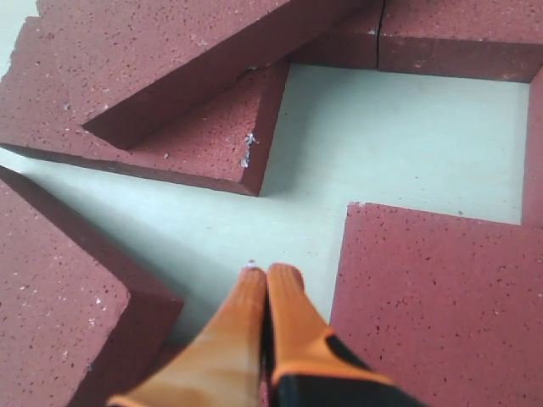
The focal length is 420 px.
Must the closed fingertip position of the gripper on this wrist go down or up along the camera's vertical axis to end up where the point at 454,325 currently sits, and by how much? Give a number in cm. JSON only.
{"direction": "down", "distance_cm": 4.7}

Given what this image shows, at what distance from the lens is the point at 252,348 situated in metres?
0.076

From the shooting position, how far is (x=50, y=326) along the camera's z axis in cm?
24.8

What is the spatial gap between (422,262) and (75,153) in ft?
0.872

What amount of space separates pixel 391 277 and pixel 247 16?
0.185 metres

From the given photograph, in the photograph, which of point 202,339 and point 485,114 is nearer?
point 202,339

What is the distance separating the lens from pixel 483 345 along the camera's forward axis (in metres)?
0.233

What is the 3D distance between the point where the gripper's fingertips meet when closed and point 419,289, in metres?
0.158

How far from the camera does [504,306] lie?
0.775 feet

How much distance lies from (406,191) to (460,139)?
0.056 m

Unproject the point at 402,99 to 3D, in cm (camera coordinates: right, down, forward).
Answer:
(10.5, -6.9, 33.3)

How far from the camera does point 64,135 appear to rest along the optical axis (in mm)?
339

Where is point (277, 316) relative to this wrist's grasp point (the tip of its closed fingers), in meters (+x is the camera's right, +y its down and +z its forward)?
(0.002, -0.004, -0.032)

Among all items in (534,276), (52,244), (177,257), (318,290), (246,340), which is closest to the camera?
(246,340)

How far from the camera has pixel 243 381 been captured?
0.211ft

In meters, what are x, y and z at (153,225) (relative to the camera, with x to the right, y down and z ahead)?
(-0.097, 0.033, 0.352)

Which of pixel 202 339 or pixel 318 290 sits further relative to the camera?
pixel 318 290

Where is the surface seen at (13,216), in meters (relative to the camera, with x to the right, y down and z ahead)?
(-0.180, 0.021, 0.296)

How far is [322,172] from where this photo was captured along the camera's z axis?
33.2 cm

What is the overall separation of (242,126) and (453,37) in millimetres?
156

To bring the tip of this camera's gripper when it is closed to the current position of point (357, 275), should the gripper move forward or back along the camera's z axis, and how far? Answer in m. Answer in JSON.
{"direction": "forward", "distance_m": 0.137}

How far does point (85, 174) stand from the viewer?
380 mm

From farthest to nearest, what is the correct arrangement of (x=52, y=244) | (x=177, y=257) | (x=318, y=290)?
(x=177, y=257)
(x=318, y=290)
(x=52, y=244)

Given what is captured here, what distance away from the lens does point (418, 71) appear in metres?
0.331

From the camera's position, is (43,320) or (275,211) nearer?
(43,320)

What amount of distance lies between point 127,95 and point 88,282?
11.8 centimetres

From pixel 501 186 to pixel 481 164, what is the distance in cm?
2.0
